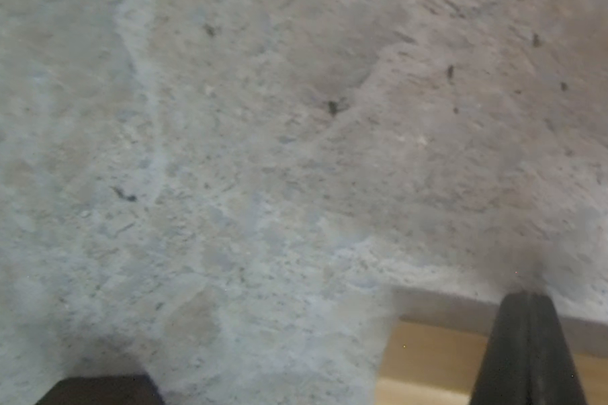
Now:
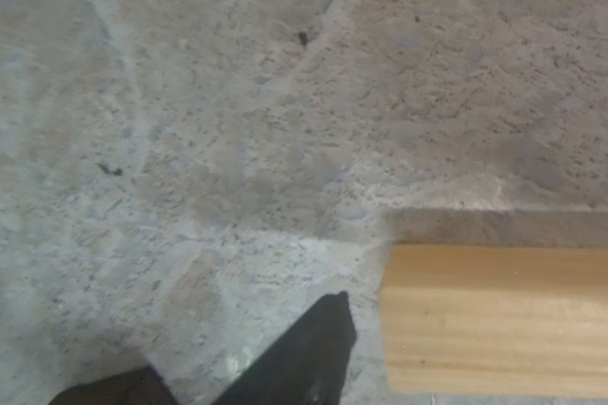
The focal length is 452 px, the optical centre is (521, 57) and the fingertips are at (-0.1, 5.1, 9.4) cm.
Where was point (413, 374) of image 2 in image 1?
out of view
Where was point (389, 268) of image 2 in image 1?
[393, 340]
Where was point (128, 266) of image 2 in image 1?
[134, 284]
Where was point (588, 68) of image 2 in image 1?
out of view
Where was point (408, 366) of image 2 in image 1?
out of view
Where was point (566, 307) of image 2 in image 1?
out of view
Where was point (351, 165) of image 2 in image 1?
[367, 237]
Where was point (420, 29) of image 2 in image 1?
[457, 121]
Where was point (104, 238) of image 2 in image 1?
[113, 254]
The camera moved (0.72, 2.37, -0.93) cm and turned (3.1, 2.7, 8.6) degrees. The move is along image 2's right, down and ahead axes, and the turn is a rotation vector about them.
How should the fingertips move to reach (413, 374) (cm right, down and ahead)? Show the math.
Same point in image 1: out of view, so can't triangulate
Depth by eye ≈ 10.3 cm
Right of the camera ≈ -2.4 cm
Down from the camera ≈ 6.7 cm
From the fingertips = (right, down, depth) - fingertips = (-2.4, 6.7, 10.3) - (-0.1, 5.1, 9.4) = (-2.3, 1.6, 0.9) cm
Between the fingers? no
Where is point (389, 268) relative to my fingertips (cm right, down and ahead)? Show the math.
Same point in image 1: (393, 340)
Lens distortion: small
Without the rotation = (393, 340) rotated by (-3.1, -2.7, -8.6) degrees = (413, 398)
Parallax in y = 398 - 268 = 130 px
Pixels from centre = 398 - 57 = 341 px
Depth = (focal length × move down - pixels from centre × move ahead) / parallax = (452 × 2.37 - 341 × (-0.93)) / 130 = (1071.24 - (-317.13)) / 130 = 1388.37 / 130 = 10.7 cm
Right of the camera ≈ -3.1 cm
Down from the camera ≈ 4.7 cm
From the fingertips = (right, down, depth) - fingertips = (-3.1, 4.7, 10.7) - (-0.1, 5.1, 9.4) = (-3.0, -0.4, 1.3) cm
Between the fingers? maybe
